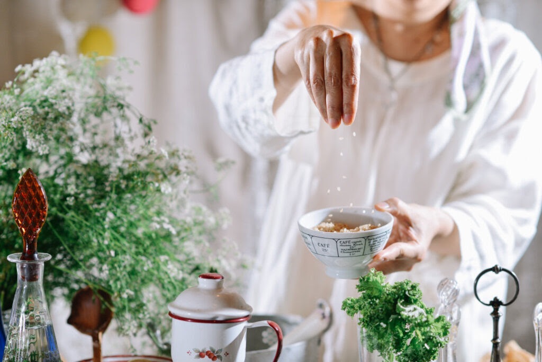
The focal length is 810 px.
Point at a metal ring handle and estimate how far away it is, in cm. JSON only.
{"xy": [497, 271], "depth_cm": 94.3}
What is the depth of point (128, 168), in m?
1.09
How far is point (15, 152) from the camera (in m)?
1.05
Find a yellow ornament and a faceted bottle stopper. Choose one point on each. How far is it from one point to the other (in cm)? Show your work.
Yellow ornament: pixel (97, 42), depth: about 179.6 cm
Faceted bottle stopper: pixel (29, 218), depth: about 90.5 cm
Difference in the image plane: about 36.7 cm
Depth difference = 179.6 - 90.5 = 89.1 cm
Total distance = sqrt(difference in the image plane^2 + depth difference^2) = sqrt(36.7^2 + 89.1^2) = 96.4 cm
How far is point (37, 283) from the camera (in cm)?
91.3
